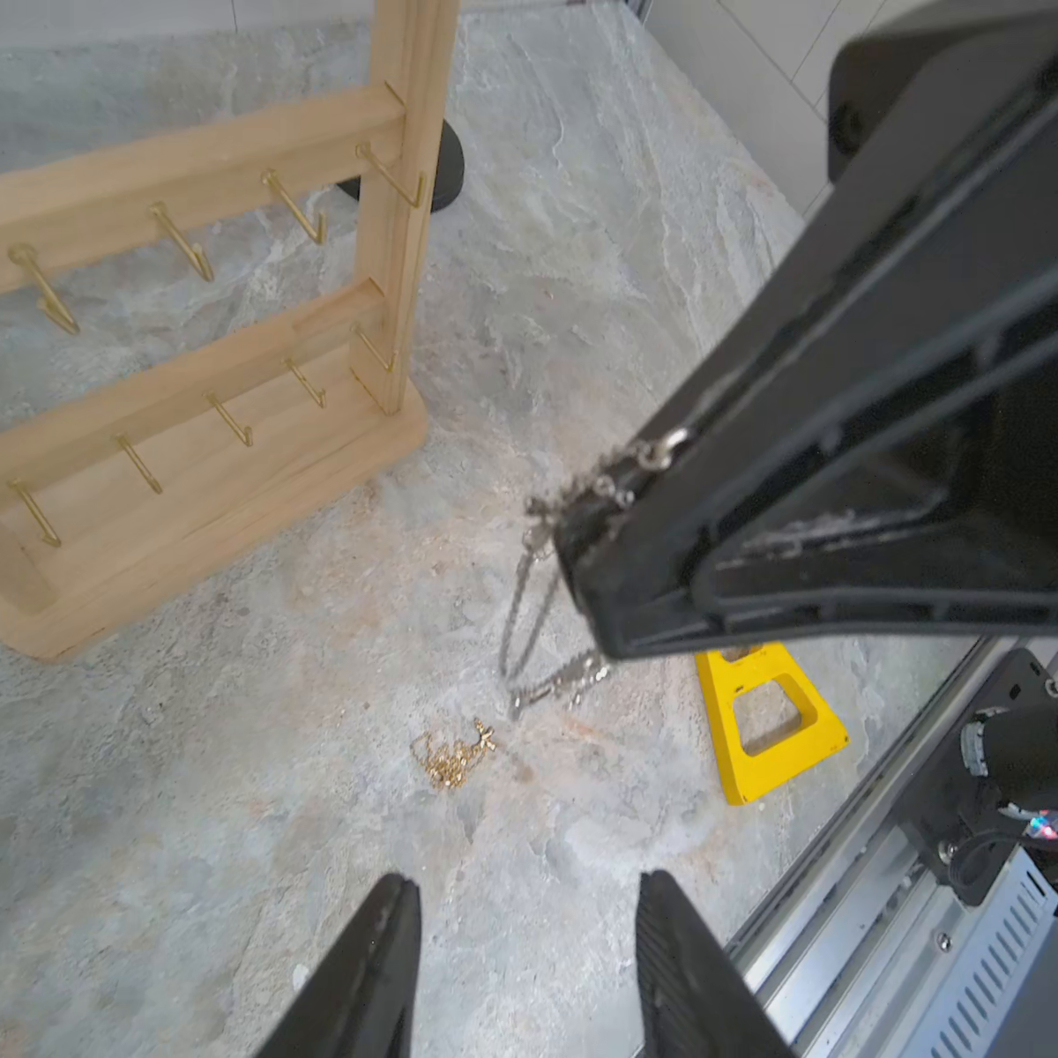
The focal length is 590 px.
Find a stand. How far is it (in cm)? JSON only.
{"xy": [92, 187], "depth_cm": 17.4}
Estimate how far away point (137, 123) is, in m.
0.406
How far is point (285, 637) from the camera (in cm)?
31.5
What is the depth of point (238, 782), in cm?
28.6
